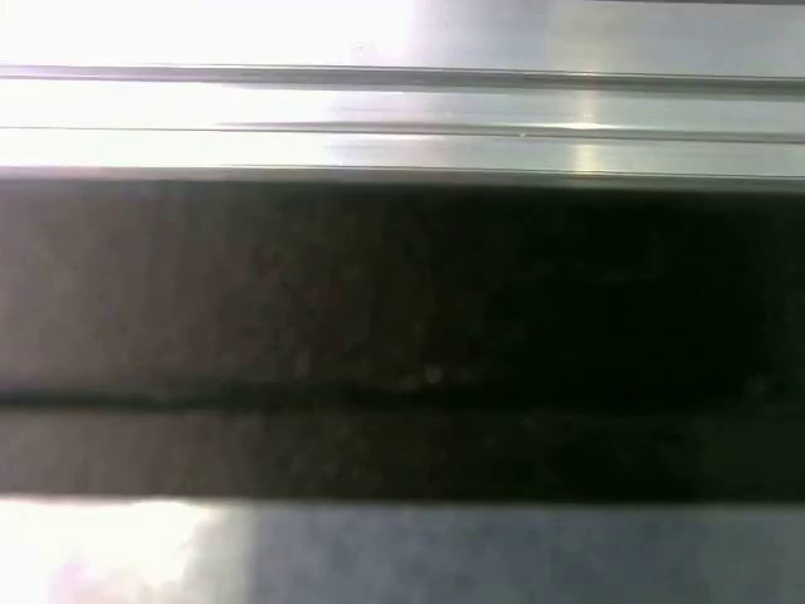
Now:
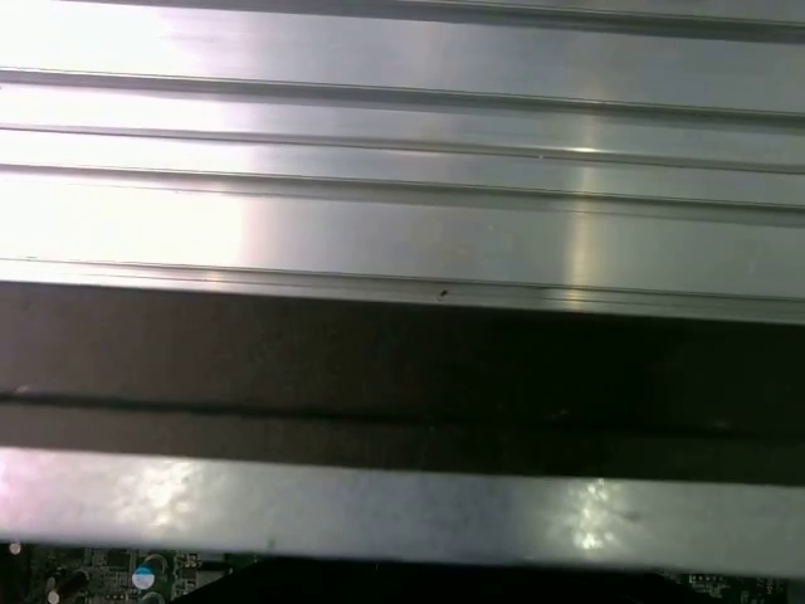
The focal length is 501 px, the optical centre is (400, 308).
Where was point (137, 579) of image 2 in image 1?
out of view
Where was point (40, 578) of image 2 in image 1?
out of view
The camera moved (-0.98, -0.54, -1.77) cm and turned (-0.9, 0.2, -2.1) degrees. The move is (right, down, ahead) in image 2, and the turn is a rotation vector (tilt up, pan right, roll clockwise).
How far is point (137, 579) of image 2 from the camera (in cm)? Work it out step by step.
Match in image 1: out of view, so can't triangulate
Estimated depth ≈ 17.2 cm
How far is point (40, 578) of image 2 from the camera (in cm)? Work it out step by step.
Match in image 1: out of view, so can't triangulate
Estimated depth ≈ 18.1 cm
